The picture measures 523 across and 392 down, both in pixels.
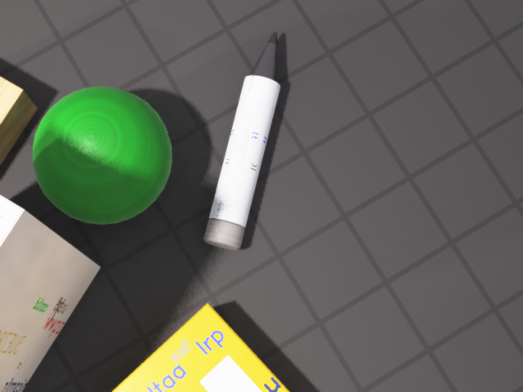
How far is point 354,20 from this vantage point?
520 millimetres

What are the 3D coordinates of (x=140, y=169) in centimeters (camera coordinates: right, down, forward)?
(-5.5, -1.2, 44.7)

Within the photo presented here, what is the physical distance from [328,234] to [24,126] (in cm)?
16.8

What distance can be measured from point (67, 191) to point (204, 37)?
124 millimetres

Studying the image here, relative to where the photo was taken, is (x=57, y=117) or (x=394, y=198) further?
(x=394, y=198)

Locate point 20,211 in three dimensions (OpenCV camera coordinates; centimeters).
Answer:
(-8.3, 0.5, 33.5)

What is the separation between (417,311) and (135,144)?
16.5cm

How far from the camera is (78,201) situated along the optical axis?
44.7cm

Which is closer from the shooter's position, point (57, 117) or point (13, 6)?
point (57, 117)

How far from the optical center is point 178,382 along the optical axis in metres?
0.456

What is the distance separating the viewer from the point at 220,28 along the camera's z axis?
519mm

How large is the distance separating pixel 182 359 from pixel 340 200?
11.6cm

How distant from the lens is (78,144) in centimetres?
43.9

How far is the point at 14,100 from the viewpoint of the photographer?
47.7 centimetres

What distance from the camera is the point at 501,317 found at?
48.9 cm

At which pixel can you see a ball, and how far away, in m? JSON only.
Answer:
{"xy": [101, 155], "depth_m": 0.438}

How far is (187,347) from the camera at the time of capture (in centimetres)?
45.9
